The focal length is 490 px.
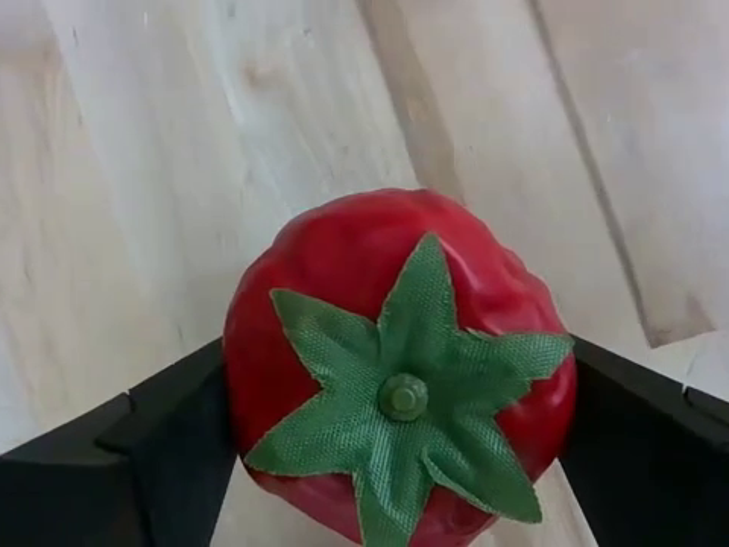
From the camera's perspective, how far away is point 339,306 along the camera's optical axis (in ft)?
0.244

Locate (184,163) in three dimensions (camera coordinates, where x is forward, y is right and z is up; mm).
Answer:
(142, -52, 32)

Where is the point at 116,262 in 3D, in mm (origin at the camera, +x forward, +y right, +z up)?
(145, -74, 3)

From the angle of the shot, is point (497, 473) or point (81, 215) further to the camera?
point (81, 215)

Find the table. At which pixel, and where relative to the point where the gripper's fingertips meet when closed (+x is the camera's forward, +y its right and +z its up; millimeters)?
(100, 183), offset (35, -87, 45)

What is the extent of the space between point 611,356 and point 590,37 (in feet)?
0.294

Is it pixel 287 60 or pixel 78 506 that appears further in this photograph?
pixel 287 60

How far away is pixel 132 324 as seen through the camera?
0.475ft

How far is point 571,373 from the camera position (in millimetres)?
79

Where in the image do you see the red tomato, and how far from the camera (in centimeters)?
[400,365], 7.3 centimeters

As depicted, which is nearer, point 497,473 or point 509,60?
point 497,473

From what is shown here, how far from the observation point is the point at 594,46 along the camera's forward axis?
0.132 m

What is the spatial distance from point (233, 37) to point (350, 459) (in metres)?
0.122

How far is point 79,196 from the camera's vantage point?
0.145 meters

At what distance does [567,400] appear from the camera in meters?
0.078

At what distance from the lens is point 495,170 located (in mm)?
135

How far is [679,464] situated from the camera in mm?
66

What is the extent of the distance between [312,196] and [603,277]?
0.083 metres

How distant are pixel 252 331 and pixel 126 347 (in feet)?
0.282
